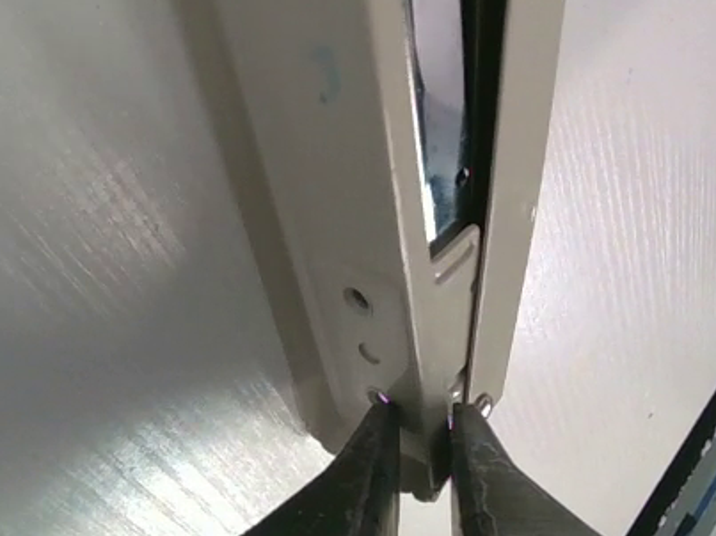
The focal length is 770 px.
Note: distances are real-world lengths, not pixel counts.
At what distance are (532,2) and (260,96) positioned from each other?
1.78 inches

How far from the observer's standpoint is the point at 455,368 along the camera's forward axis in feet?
0.459

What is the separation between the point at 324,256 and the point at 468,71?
0.037 metres

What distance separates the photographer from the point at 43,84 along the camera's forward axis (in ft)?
0.334

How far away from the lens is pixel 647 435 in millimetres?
333

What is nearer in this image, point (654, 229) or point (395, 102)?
point (395, 102)

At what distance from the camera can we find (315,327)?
0.452 feet

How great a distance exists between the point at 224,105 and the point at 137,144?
15 millimetres

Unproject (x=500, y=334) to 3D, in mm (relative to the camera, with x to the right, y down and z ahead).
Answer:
(28, 13, 149)

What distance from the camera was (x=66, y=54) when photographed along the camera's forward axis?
4.05 inches

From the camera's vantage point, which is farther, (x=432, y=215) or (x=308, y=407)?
(x=308, y=407)

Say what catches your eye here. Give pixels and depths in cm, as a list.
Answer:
- stapler (295, 93): 10.8 cm

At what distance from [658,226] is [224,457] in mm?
183

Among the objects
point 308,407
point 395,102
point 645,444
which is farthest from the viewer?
point 645,444

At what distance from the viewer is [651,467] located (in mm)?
354

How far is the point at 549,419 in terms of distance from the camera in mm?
247

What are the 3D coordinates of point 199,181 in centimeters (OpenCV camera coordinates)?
(-2.4, -1.3, 12.2)

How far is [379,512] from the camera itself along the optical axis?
0.096 metres
